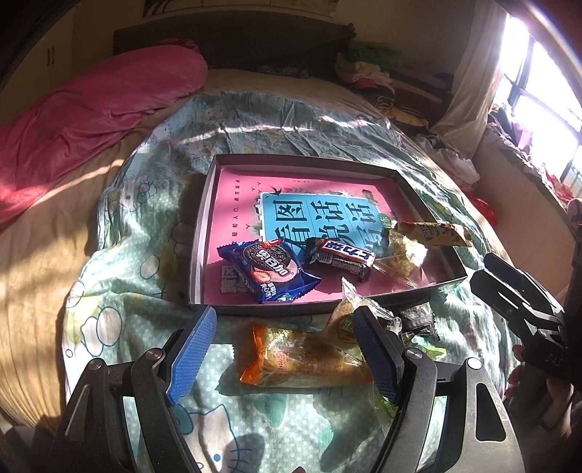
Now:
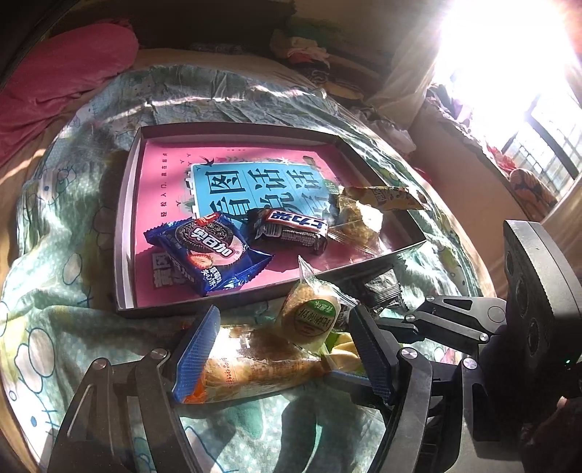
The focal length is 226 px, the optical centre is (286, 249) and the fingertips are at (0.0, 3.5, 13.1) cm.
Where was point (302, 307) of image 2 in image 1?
[343, 318]
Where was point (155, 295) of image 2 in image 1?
[220, 298]
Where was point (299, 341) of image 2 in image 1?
[343, 347]
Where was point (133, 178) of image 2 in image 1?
[209, 200]
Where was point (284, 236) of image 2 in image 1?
[334, 263]
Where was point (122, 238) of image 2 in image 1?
[197, 250]
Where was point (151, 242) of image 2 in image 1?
[222, 256]
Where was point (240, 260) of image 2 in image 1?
[294, 280]
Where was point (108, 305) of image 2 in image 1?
[179, 300]
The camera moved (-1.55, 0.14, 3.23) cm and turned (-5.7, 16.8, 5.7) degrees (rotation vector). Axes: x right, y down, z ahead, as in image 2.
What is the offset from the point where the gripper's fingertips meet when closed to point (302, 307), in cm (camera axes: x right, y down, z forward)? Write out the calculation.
Match in image 1: (343, 318)
Lens distortion: too large to triangulate
Estimated depth: about 12.2 cm
Right of the camera = (x - centre x) * depth / focal length = (302 - 286) * 12.2 / 226 = 0.9 cm
Down from the camera = (y - centre y) * depth / focal length = (307 - 249) * 12.2 / 226 = 3.1 cm
From the fingertips = (right, down, depth) - fingertips = (0.9, 3.1, 12.2) - (0.0, 3.5, 13.1) = (0.9, -0.4, -0.9) cm
Between the fingers? yes
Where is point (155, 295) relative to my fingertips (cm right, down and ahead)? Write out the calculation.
Match in image 1: (220, 298)
Lens distortion: too large to triangulate
Estimated depth: about 13.7 cm
Right of the camera: about -9.2 cm
Down from the camera: about 3.2 cm
From the fingertips = (right, down, depth) - fingertips = (-9.2, 3.2, 13.7) - (0.0, 3.5, 13.1) = (-9.2, -0.3, 0.6) cm
Between the fingers? no
